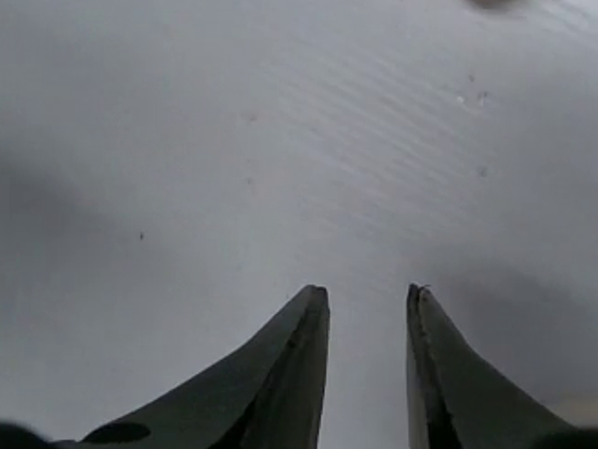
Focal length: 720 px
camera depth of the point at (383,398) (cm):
24
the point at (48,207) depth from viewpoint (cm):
28
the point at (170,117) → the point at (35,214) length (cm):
7
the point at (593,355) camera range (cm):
21
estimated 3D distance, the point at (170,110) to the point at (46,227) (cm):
7
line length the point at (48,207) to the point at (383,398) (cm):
14
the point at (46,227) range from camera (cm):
28
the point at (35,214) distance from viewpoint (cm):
28
